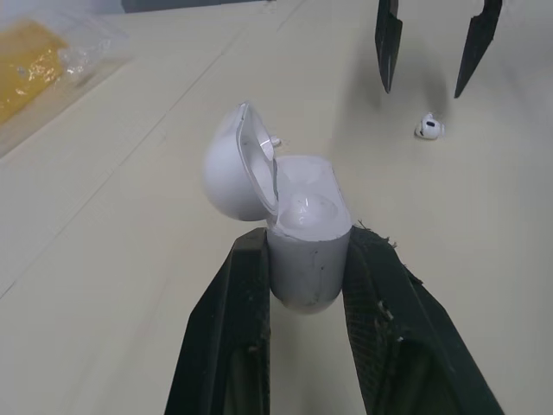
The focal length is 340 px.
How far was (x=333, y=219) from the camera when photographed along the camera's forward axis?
0.264ft

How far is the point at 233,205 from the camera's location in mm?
82

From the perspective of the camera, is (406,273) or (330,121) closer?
(406,273)

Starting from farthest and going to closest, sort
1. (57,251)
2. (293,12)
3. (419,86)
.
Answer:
(293,12)
(419,86)
(57,251)

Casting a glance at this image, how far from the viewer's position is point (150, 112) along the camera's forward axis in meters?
0.364

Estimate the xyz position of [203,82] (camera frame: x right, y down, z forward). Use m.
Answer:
(-0.085, -0.145, 0.392)

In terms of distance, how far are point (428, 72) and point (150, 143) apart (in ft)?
0.873

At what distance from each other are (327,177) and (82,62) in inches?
18.93

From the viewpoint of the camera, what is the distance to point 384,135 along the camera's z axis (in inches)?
10.37

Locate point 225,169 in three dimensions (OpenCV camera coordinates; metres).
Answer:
(-0.011, -0.009, 0.077)

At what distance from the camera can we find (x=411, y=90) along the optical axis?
29.8 centimetres

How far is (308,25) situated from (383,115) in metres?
0.251

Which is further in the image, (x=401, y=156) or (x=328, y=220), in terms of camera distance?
(x=401, y=156)

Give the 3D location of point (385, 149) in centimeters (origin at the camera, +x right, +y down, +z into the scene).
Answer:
(8.1, -4.4, 25.2)

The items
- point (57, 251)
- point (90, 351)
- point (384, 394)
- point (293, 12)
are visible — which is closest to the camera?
point (384, 394)

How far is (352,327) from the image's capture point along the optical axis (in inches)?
3.06

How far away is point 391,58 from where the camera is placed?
0.241 metres

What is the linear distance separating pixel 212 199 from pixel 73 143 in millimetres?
335

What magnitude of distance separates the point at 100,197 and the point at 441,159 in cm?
26.2

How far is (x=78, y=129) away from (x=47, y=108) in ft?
0.300

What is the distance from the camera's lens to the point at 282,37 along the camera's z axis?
44.4 cm

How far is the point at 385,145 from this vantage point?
255 mm

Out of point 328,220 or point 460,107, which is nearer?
point 328,220
